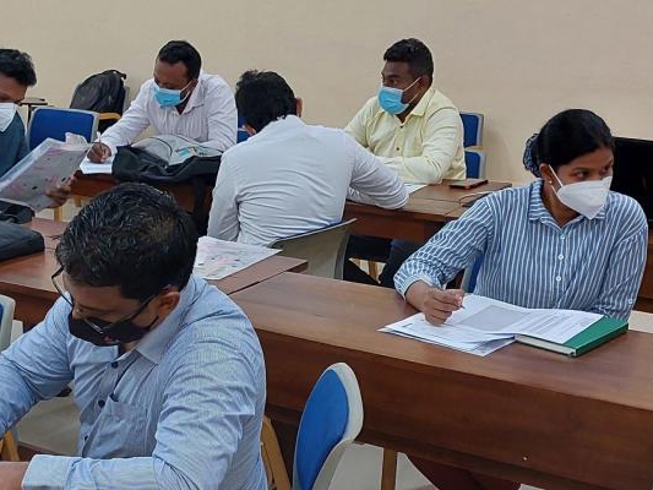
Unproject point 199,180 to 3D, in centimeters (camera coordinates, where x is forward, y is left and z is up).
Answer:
(410, 44, 22)

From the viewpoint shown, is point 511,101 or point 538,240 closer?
point 538,240

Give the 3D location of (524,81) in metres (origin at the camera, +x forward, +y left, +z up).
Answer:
(6.27, -1.02, 0.84)

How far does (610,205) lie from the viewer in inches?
107

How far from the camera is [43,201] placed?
12.6 ft

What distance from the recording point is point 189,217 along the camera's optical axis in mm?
1645

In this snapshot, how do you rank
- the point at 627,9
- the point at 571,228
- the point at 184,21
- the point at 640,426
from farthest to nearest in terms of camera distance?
the point at 184,21 > the point at 627,9 > the point at 571,228 > the point at 640,426

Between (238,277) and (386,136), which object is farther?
(386,136)

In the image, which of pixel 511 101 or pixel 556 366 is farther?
pixel 511 101

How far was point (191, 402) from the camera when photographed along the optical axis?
5.18 feet

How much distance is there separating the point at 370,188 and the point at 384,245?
0.57 metres

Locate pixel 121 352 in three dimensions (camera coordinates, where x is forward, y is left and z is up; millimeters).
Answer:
(1734, 299, -157)

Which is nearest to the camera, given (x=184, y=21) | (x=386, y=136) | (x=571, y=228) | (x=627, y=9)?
(x=571, y=228)

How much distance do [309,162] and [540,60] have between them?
2993 mm

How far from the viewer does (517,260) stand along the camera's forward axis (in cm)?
278

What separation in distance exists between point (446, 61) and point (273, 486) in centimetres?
457

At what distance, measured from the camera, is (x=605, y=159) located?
2.66 metres

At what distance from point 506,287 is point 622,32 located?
3.53m

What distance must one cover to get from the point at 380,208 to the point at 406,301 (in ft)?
4.08

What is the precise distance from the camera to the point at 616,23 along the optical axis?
19.7 feet

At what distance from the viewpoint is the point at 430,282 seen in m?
2.67

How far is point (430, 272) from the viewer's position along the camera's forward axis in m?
2.70

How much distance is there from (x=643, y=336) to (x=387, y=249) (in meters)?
1.89
